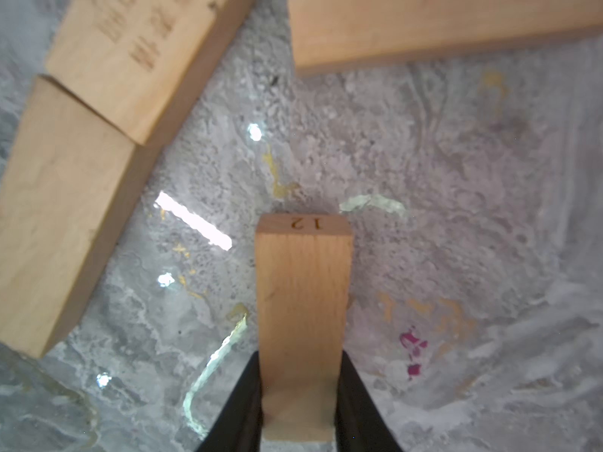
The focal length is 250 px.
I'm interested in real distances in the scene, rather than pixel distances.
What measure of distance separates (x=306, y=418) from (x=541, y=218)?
0.313ft

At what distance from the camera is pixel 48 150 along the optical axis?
5.9cm

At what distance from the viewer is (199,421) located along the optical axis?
0.108 metres

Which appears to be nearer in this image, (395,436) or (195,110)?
(195,110)

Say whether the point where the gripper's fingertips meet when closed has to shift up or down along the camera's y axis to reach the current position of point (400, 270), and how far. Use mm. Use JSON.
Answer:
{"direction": "up", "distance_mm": 35}

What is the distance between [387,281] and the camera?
8.7 cm

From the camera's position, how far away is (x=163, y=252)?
8.3 centimetres

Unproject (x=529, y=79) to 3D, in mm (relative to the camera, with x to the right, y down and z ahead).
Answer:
(61, -36, 68)

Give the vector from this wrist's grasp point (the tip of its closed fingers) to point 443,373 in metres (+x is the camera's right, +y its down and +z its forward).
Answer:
(0.056, 0.004, 0.004)

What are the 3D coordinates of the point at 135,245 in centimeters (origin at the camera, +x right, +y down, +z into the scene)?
(-5.4, 0.6, 8.2)

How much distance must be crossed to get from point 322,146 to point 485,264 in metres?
0.066

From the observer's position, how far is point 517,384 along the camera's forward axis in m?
0.102

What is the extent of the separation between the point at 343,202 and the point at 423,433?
0.337ft

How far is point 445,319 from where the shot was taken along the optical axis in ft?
0.303

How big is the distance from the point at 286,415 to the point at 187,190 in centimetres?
7.4

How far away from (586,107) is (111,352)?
170mm

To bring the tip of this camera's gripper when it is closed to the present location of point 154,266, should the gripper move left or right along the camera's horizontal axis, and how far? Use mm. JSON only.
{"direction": "left", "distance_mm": 48}

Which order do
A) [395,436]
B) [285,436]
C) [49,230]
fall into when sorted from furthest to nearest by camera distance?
[395,436] > [285,436] > [49,230]

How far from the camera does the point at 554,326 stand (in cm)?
9.4

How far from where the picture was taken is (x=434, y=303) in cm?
9.0

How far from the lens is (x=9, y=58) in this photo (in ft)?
0.213

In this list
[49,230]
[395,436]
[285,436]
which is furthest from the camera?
[395,436]

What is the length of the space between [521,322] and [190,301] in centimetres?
11.8

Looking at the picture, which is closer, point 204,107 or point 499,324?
point 204,107

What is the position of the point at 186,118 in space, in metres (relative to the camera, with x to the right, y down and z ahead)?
(-0.032, -0.028, 0.069)

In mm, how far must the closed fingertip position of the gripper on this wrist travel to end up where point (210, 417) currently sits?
47

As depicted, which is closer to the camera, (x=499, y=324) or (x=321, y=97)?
(x=321, y=97)
